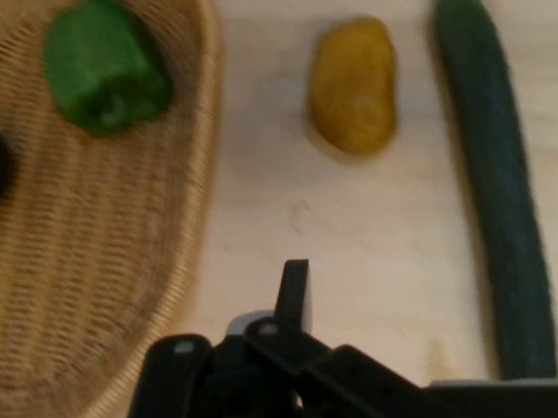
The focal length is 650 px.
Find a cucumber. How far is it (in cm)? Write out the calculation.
Position in the image: (468, 43)
Opposite edges: (471, 186), (526, 175)
Apparent span = √((526 − 471)² + (186 − 175)²) = 56 px
Real span ≈ 3.3 cm
Depth = focal length × real span / apparent span = 650 × 3.3 / 56 = 38.3 cm
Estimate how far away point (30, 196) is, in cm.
43.3
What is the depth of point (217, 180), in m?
0.425
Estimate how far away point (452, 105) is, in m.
0.426
